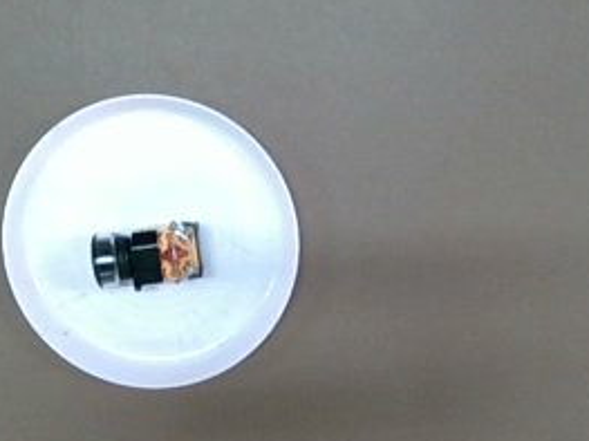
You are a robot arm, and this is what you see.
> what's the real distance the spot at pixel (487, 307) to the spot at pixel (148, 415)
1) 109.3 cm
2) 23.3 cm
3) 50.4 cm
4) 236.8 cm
2)
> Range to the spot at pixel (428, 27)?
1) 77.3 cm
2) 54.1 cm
2)
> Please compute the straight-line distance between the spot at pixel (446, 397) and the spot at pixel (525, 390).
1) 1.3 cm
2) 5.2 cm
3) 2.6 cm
2)
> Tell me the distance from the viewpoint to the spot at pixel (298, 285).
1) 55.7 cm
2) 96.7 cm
1)
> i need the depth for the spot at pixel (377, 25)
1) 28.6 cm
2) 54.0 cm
2)
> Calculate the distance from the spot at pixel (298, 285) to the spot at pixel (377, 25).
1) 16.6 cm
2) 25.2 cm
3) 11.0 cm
1)
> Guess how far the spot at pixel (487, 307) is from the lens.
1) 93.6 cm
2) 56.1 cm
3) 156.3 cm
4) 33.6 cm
2)
